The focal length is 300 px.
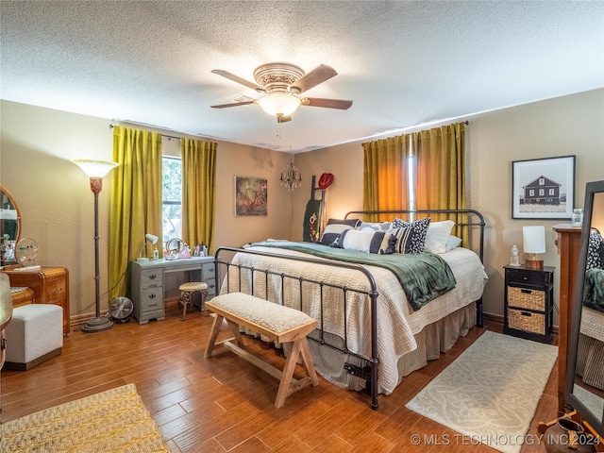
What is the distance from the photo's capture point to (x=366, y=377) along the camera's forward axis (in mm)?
2025

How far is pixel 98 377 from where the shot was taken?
7.70 feet

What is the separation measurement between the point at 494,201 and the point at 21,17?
4.27 metres

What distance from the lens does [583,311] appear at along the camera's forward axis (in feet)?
4.43

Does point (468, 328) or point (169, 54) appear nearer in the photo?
point (169, 54)

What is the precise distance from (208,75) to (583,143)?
3.50m

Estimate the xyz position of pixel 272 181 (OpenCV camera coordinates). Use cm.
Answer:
(-53, -80, 543)

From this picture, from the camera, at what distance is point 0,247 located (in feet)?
9.91

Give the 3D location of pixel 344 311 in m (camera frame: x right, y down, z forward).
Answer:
(0.30, 0.59, 2.09)

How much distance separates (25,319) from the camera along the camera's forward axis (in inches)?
95.5

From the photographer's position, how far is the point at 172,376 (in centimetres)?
236

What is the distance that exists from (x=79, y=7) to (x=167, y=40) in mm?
462

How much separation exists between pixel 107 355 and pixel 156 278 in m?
1.03

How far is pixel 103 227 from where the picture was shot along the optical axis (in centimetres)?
367

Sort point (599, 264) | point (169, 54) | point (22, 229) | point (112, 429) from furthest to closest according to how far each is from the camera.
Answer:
point (22, 229) → point (169, 54) → point (112, 429) → point (599, 264)

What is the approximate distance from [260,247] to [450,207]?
2297mm

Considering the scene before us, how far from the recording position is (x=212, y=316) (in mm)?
3783

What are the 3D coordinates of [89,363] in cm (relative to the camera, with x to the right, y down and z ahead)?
(-179, 116, 256)

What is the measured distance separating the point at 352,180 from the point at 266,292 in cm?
266

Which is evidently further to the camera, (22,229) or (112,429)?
(22,229)

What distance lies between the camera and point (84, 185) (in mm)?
3551

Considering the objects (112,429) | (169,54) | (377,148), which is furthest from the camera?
(377,148)

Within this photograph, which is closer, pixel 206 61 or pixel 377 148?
pixel 206 61
